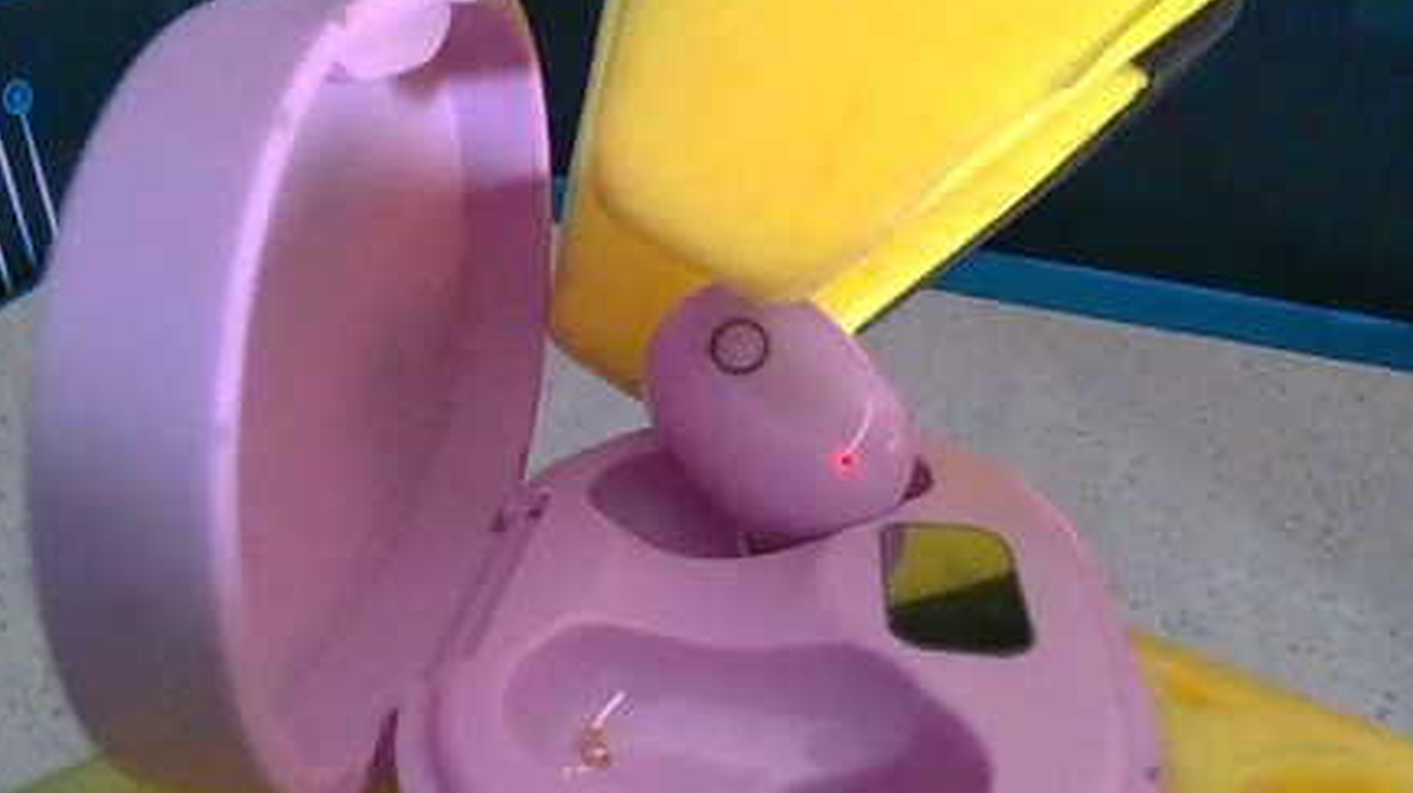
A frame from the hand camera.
Tell me the width of the purple earbud in the real world. Measure in cm. Leave out the unit.

1.9

Not the pixel distance, the real one: how far is the purple earbud @ x=775, y=416 from the open purple charging case @ x=765, y=768 (cm)? Leave out the unit.

2.3

Tell me how far into the scene the purple earbud sits, measured from the camera. Measure in cm. Leave out the unit.

8.3

Depth estimate for the open purple charging case, please. Measure in cm. Leave out the unit.

6.5

